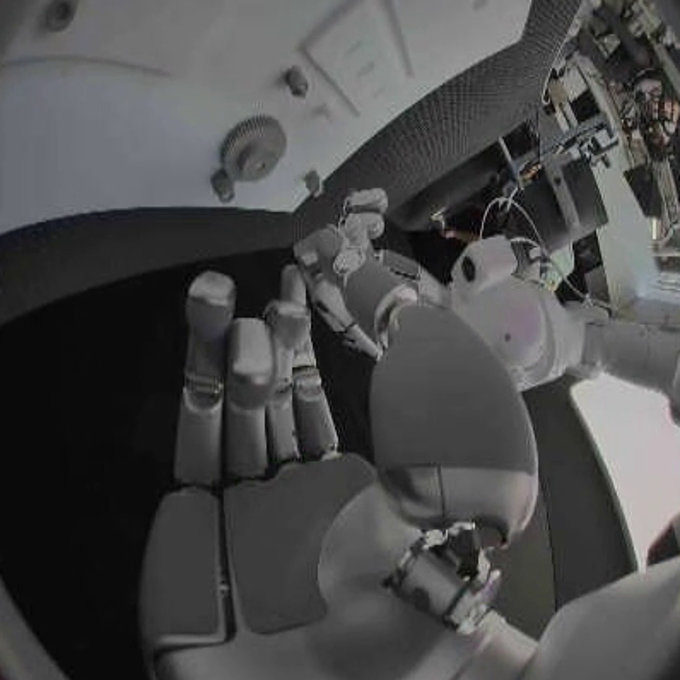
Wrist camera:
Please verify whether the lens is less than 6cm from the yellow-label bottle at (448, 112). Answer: Yellow-label bottle not visible
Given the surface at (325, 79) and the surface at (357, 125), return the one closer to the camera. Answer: The surface at (325, 79)
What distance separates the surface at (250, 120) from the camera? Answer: 14.2cm
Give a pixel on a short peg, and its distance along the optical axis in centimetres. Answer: (296, 81), 12.1cm
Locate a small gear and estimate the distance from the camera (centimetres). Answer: (252, 142), 15.1cm
